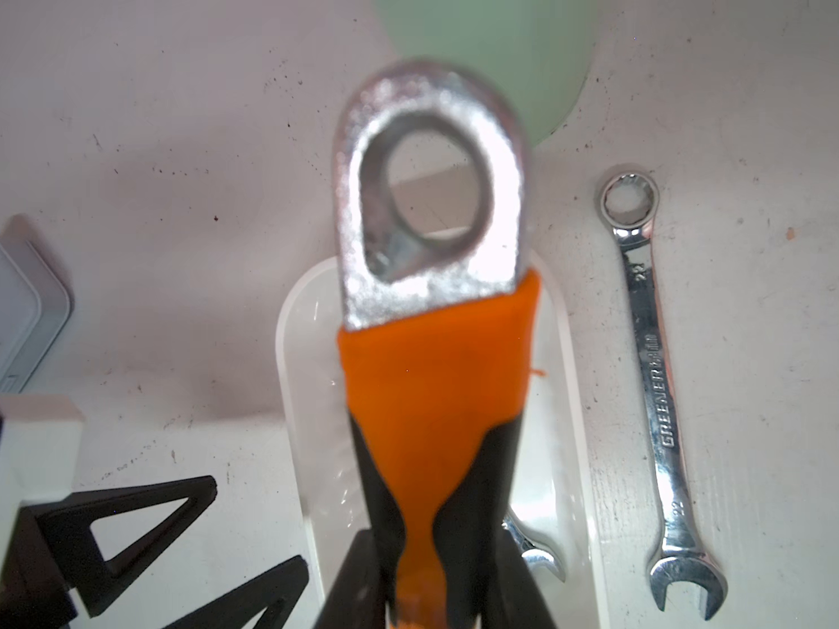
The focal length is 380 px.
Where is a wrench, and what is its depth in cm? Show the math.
Location: (679, 563)
Edge pixels: (616, 174), (688, 581)
Size in pixels = sqrt((688 - 616)^2 + (581 - 174)^2) = 413 px
Real size: about 24.3 cm
Distance = focal length * real size / size in pixels = 380 * 24.3 / 413 = 22.4 cm
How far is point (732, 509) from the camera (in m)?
0.233
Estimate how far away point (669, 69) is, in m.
0.225
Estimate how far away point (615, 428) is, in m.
0.245
